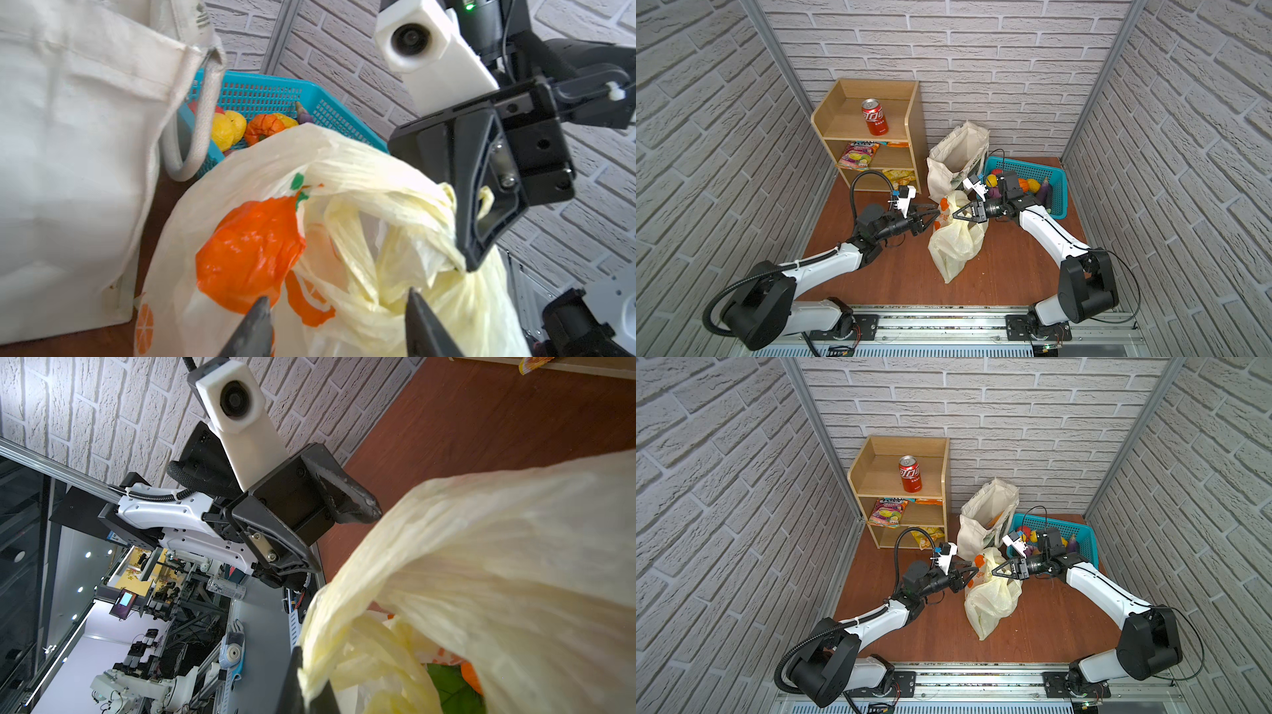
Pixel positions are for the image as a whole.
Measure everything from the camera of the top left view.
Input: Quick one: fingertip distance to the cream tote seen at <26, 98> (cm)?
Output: 19.2 cm in a straight line.
